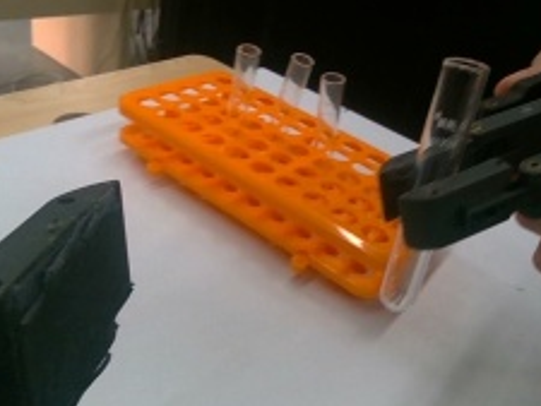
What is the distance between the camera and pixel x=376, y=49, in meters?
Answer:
1.203
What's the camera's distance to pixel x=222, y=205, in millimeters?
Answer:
371
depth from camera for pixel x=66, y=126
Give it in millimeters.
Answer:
444
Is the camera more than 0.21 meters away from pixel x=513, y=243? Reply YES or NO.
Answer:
YES.
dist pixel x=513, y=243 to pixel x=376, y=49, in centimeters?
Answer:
86.7
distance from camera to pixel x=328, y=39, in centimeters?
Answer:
128.8
